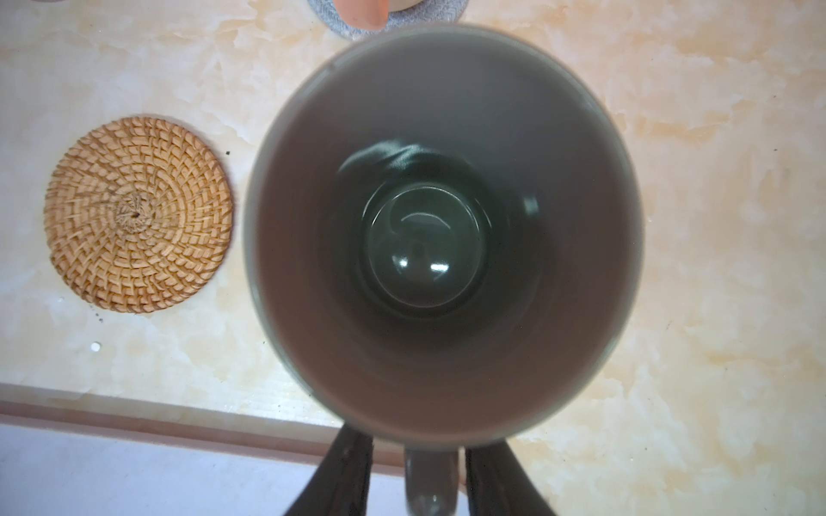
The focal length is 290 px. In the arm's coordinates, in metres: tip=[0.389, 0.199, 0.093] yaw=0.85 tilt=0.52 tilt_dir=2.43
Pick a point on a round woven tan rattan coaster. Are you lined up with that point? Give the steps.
Round woven tan rattan coaster: at (139, 199)
Where the gripper would land: (414, 411)
Gap right in the image ≈ -0.161 m
Gap up in the image ≈ 0.082 m
Image right, in the arm's axes = (cos(yaw), sin(yaw)) = (cos(0.85), sin(0.85)) = (0.660, 0.751)
Image up, in the arm's axes = (-sin(yaw), cos(yaw)) = (-0.751, 0.660)
Move = gap right * image right + gap up * image up = -0.161 * (0.660, 0.751) + 0.082 * (-0.751, 0.660) = (-0.168, -0.067) m
Goal = tip + move = (0.389, 0.199) + (-0.168, -0.067) = (0.221, 0.132) m
Length of the move = sqrt((-0.168)^2 + (-0.067)^2) = 0.181 m
Lined up (within 0.02 m)? 0.181 >= 0.02, so no
